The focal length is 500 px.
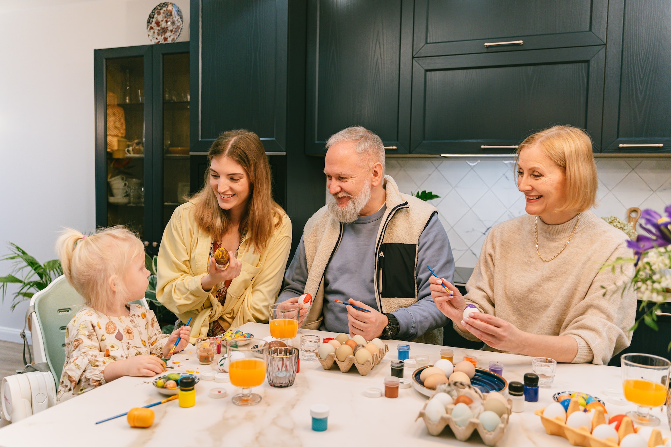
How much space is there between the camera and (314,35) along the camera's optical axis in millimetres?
3045

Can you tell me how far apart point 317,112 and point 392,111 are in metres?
0.46

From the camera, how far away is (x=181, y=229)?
7.16ft

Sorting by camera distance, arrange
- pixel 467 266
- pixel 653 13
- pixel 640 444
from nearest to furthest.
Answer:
pixel 640 444, pixel 653 13, pixel 467 266

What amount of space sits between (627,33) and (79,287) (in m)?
2.73

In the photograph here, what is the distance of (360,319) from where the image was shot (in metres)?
1.65

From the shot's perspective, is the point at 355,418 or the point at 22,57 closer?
the point at 355,418

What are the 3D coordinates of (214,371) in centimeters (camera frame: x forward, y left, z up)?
(140, 34, -41)

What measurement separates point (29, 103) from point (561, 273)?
444 centimetres

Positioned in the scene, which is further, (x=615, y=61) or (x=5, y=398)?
(x=615, y=61)

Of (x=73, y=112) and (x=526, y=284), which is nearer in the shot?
(x=526, y=284)

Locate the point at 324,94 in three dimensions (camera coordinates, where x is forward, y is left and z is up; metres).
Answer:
(3.05, 0.07, 0.78)

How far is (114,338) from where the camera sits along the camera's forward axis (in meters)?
1.52

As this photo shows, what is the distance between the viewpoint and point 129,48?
11.1 feet

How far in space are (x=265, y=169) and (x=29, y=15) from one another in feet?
11.1

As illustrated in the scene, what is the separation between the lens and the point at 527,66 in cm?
269

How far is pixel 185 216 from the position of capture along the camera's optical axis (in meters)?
2.20

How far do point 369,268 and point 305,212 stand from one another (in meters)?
1.09

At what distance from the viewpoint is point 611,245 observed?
1.63 m

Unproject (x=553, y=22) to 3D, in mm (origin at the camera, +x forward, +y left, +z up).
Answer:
(2631, -1142, 1051)

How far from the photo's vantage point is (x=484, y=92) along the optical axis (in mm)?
2771

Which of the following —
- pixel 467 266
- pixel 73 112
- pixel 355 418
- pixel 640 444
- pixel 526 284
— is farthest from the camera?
pixel 73 112

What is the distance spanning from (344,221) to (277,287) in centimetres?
41
